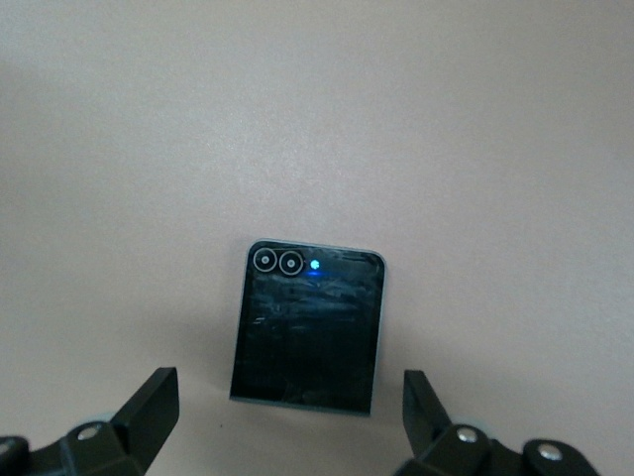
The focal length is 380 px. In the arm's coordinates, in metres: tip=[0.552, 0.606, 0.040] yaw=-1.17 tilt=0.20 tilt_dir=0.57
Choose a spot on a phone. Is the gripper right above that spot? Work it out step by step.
Phone: pixel (307, 344)
Spot straight below the gripper: (299, 364)
Gap right in the image ≈ 0.004 m
Gap up in the image ≈ 0.010 m
Image right, in the arm's axes = (cos(yaw), sin(yaw)) = (cos(-1.17), sin(-1.17)) = (0.390, -0.921)
Image up, in the arm's axes = (-sin(yaw), cos(yaw)) = (0.921, 0.390)
Move = gap right · image right + gap up · image up = 0.004 · (0.390, -0.921) + 0.010 · (0.921, 0.390) = (0.011, 0.000) m
New position = tip + move = (0.552, 0.606) + (0.011, 0.000) = (0.563, 0.606) m
Length of the move = √(0.011² + 0.000²) = 0.011 m
Lined up (within 0.02 m)? 0.011 < 0.02, so yes
